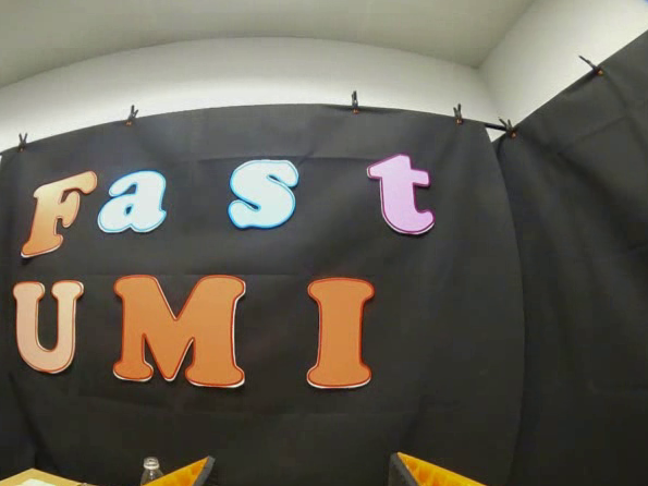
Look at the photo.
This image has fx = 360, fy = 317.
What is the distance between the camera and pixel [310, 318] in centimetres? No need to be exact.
I'd estimate 83 cm.
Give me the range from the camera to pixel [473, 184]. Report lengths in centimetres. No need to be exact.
Pixel [473, 184] sits about 106 cm away.
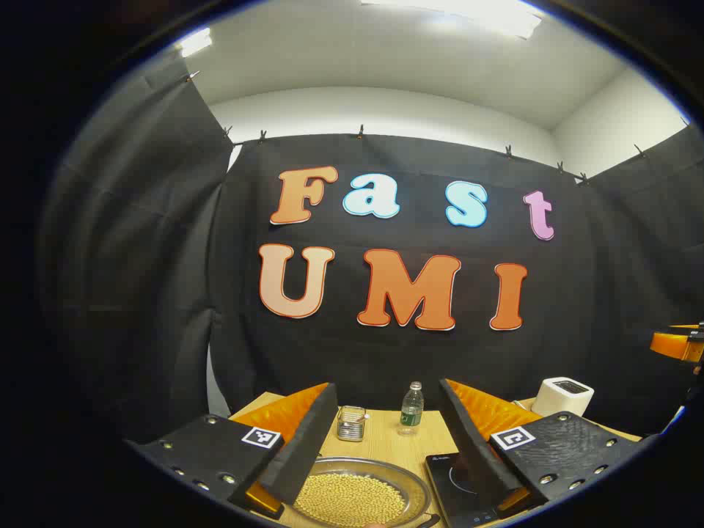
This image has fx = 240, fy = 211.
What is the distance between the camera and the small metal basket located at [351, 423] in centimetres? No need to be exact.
I'd estimate 53 cm.
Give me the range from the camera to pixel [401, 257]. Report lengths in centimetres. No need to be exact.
Pixel [401, 257] sits about 85 cm away.
